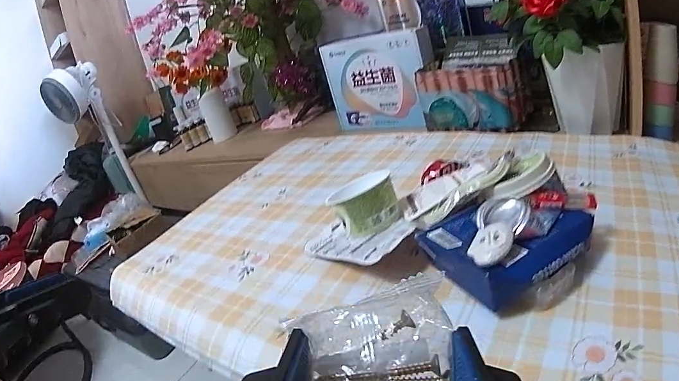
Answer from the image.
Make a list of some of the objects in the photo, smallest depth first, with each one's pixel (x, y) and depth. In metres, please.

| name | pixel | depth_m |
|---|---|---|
| blue box | [529, 263] | 0.337 |
| green paper cup | [367, 206] | 0.447 |
| stack of paper cups | [661, 66] | 0.515 |
| white flower pot | [586, 87] | 0.606 |
| blue box | [371, 78] | 0.895 |
| white fan | [69, 93] | 1.180 |
| white flower pot | [219, 121] | 1.314 |

